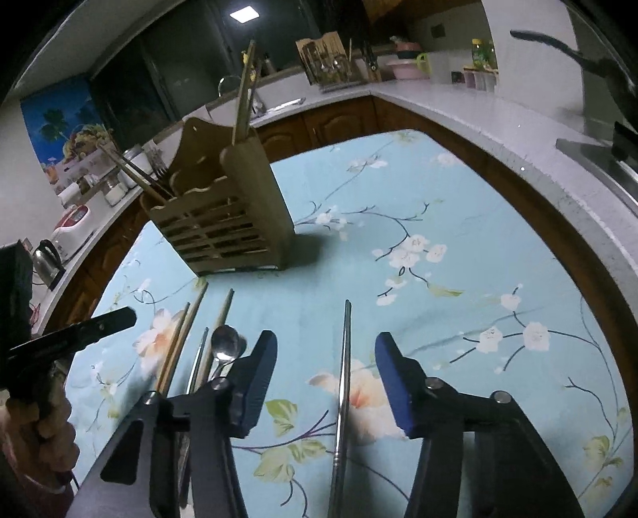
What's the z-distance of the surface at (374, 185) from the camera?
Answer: That's 32.9 centimeters.
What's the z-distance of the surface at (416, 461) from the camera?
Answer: That's 10.9 centimeters.
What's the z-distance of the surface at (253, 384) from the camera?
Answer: That's 7.9 centimeters.
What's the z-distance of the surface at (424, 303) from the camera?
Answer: That's 18.5 centimeters.
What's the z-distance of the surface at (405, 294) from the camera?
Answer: That's 19.6 centimeters.
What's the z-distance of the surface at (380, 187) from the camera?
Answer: That's 32.3 centimeters.
